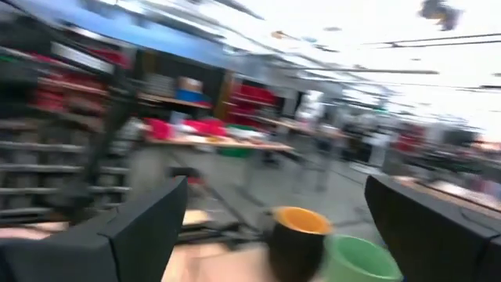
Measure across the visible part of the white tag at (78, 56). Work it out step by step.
Real size ≈ 12.4 cm
Opposite edges: (52, 46), (113, 70)
Size in the image = √((113 - 52)² + (70 - 46)²) = 66 px
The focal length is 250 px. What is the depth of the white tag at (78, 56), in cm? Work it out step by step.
Depth = focal length × real size / size in the image = 250 × 12.4 / 66 = 47.0 cm
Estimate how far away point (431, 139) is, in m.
4.210
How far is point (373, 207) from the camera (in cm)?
10.0
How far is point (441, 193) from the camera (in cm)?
211.6
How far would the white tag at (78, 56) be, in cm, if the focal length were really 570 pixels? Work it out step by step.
Depth = focal length × real size / size in the image = 570 × 12.4 / 66 = 107.1 cm
